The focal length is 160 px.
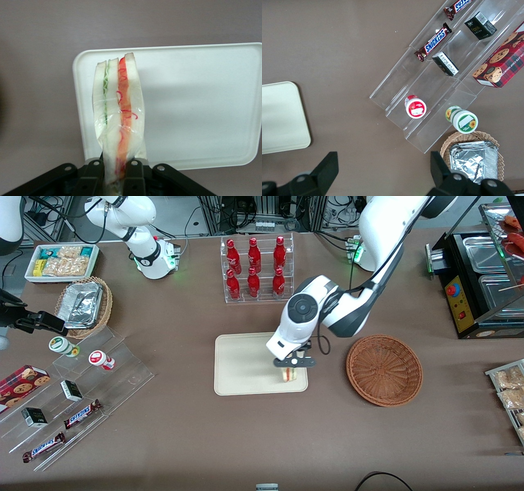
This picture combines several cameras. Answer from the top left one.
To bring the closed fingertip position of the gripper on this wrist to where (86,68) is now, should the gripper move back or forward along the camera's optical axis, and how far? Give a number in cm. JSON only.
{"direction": "forward", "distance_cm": 13.9}

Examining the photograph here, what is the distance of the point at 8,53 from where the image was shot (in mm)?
294

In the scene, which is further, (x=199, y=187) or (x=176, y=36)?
(x=176, y=36)

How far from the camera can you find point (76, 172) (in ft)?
0.36

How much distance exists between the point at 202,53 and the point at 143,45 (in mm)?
115

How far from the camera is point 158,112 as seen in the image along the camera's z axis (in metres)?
0.33

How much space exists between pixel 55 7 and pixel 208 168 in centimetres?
45.8

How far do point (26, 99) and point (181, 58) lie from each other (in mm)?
317

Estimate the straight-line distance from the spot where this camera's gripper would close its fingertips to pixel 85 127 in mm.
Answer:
188

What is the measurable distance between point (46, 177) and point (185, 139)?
30.2 centimetres

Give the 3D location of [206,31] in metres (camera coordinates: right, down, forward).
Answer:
(0.140, -0.130, 0.298)

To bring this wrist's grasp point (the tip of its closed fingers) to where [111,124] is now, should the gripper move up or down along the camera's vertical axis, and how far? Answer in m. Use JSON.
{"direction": "up", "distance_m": 0.031}

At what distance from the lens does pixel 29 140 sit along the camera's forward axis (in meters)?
0.34

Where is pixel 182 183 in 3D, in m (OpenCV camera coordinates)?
(0.030, 0.050, 0.093)

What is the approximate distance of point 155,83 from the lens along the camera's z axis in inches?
12.41

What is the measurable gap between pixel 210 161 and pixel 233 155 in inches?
2.11

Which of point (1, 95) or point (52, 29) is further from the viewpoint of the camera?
point (1, 95)

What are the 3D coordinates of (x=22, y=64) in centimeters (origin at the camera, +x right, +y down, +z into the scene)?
(-20.8, -6.7, 29.9)

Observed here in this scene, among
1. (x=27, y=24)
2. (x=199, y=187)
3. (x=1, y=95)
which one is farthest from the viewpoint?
(x=1, y=95)

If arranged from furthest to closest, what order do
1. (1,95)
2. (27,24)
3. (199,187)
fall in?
1. (1,95)
2. (27,24)
3. (199,187)

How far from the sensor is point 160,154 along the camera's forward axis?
0.35 metres

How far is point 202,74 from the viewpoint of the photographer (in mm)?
315

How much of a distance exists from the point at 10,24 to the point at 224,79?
1.363 feet

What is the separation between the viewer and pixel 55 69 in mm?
304

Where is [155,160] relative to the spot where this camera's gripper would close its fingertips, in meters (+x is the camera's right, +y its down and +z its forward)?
(0.064, 0.084, 0.193)

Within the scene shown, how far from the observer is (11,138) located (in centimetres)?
33.2
